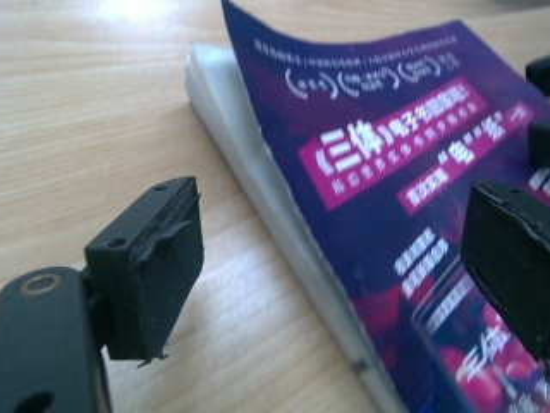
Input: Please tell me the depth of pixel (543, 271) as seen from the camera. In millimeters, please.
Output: 68
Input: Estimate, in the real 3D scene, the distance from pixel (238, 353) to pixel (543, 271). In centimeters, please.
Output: 8.9
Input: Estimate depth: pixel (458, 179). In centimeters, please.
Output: 15.8
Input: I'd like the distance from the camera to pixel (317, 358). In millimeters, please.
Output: 122
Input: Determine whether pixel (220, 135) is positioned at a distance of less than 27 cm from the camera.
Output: Yes
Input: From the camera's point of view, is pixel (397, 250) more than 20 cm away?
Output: No
